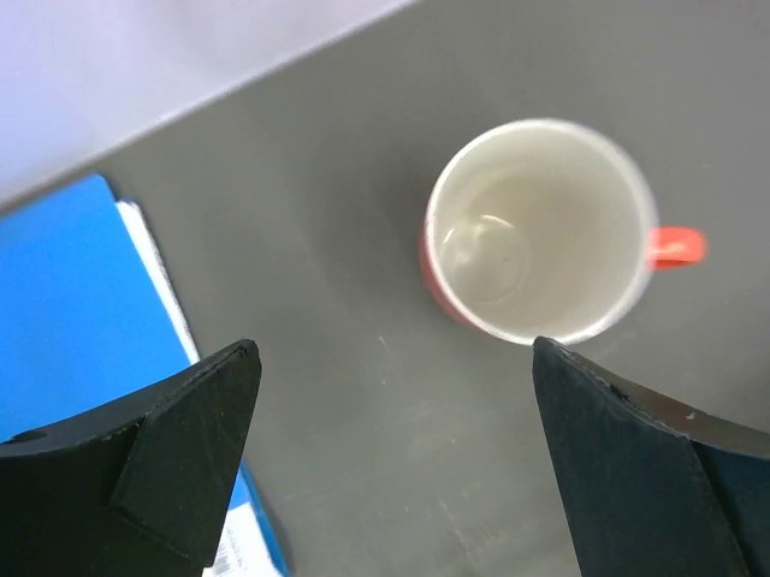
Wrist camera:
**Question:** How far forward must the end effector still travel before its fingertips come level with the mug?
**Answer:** 105mm

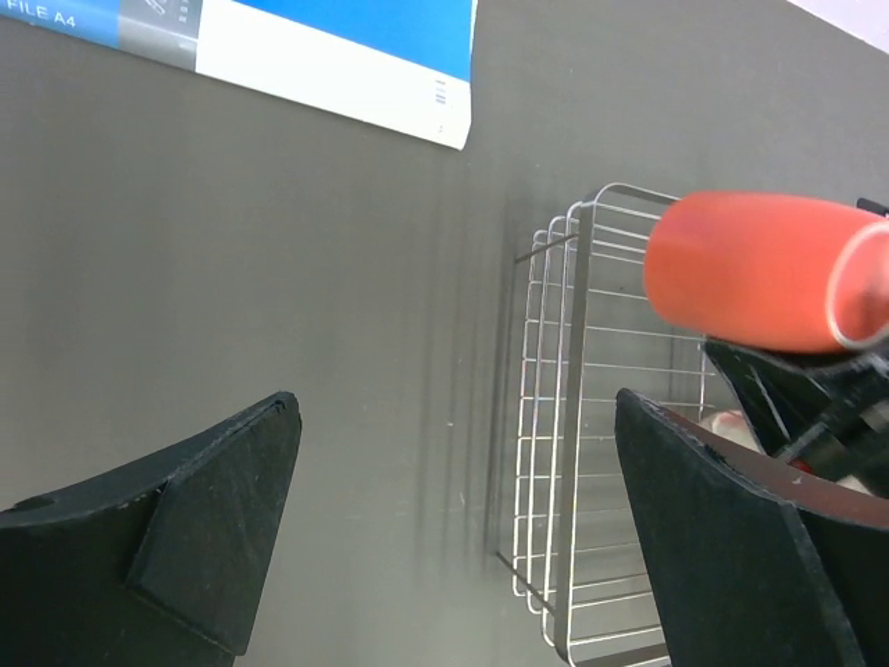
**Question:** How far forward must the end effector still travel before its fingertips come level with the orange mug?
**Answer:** 103mm

